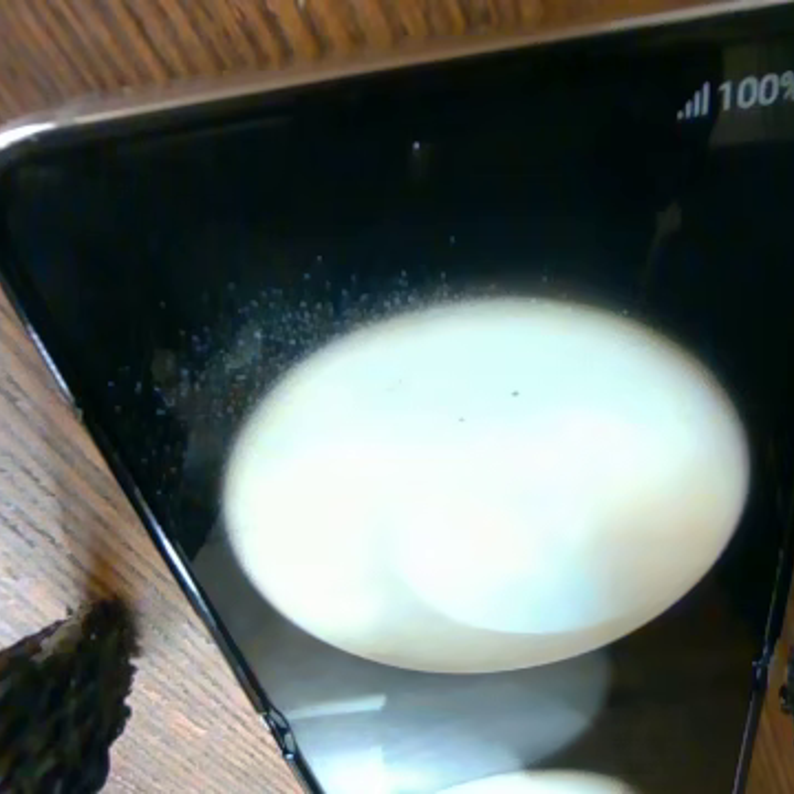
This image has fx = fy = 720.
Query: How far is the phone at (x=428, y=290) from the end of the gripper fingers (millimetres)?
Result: 54 millimetres
